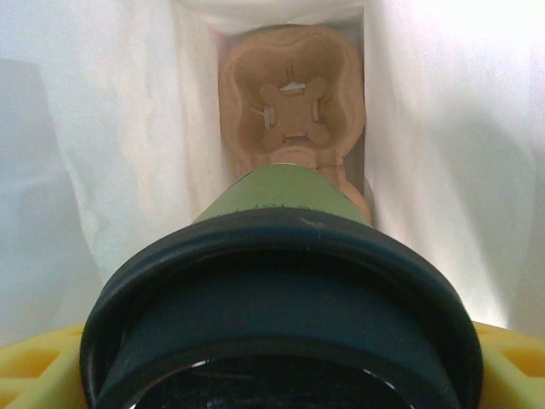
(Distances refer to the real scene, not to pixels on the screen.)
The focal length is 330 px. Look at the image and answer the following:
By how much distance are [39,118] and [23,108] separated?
0.018 metres

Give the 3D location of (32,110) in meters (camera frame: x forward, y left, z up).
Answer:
(0.326, 0.238, 0.096)

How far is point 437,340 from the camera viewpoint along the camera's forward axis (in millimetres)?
69

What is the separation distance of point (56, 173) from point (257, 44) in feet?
0.795

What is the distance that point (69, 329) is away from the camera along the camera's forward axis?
3.23 inches

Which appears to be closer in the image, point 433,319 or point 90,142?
point 433,319

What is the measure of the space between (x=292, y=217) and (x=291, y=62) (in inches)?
9.78

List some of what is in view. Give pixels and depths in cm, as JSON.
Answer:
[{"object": "brown pulp tray", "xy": [294, 95], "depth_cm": 28.9}, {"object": "takeout coffee", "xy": [281, 282], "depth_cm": 5.9}]

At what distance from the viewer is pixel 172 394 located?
6.1 cm

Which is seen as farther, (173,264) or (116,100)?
(116,100)

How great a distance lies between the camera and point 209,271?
0.208ft

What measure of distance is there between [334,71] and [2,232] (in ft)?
1.221

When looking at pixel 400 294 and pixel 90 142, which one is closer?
pixel 400 294

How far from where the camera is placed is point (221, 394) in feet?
0.198

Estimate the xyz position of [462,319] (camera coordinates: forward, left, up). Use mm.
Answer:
(64, -37, -22)

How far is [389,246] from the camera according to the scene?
6.1 centimetres

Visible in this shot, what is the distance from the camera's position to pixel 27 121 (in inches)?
12.99

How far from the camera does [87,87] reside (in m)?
0.312
